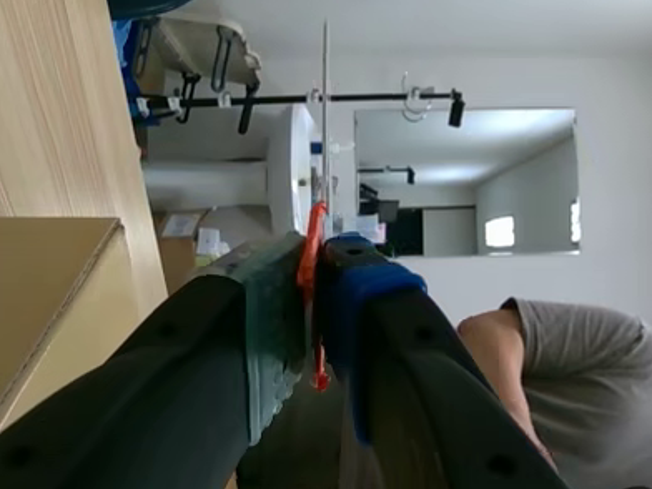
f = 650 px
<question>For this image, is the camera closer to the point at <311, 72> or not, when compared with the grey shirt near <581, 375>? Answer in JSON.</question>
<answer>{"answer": false}</answer>
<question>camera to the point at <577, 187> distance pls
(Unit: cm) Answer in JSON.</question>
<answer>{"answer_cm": 236.4}</answer>
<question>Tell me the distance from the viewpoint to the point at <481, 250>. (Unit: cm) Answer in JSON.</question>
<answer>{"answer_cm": 270.2}</answer>
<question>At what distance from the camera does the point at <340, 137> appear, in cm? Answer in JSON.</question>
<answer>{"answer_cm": 250.6}</answer>
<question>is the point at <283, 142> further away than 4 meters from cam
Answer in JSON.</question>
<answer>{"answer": false}</answer>
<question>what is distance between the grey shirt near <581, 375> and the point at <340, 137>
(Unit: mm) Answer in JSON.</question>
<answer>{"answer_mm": 1690}</answer>
